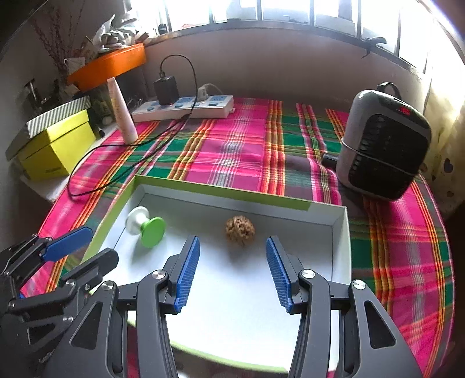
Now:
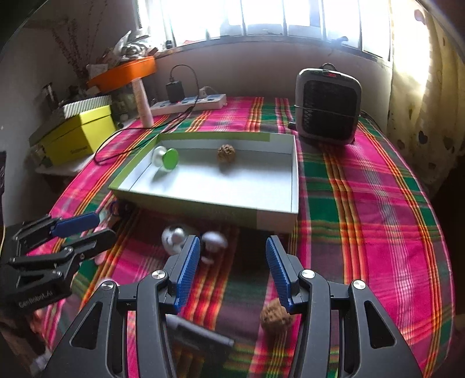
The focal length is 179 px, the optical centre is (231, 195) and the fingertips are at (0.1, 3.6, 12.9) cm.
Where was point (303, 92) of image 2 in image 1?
[364, 130]
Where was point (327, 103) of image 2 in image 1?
[391, 152]
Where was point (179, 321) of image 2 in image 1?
out of view
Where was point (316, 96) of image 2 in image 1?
[380, 140]
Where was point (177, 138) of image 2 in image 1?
[165, 186]
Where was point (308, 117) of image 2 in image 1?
[359, 165]
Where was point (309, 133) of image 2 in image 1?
[356, 187]
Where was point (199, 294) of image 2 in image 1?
out of view
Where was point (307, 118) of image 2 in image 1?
[358, 165]
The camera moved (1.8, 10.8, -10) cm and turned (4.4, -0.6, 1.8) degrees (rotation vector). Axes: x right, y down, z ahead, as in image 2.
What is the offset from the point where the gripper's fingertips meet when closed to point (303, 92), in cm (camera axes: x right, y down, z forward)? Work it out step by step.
Match in image 1: (364, 130)
Lens distortion: too large to triangulate
Depth ~ 24.2 cm
Right of the camera ~ 12.0 cm
Down from the camera ~ -17.0 cm
From the fingertips = (right, down, depth) - fingertips = (12.0, -17.0, 24.2) - (0.1, 3.6, 12.9) = (11.9, -20.6, 11.3) cm
Would the fingertips close on that exact spot? no
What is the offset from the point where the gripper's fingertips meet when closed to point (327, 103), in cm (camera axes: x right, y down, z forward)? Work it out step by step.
Match in image 1: (391, 152)
Lens distortion: too large to triangulate
Depth ~ 23.3 cm
Right of the camera ~ 15.8 cm
Down from the camera ~ -14.9 cm
From the fingertips = (right, down, depth) - fingertips = (15.8, -14.9, 23.3) - (0.1, 3.6, 12.9) = (15.7, -18.5, 10.4) cm
Would the fingertips close on that exact spot? no
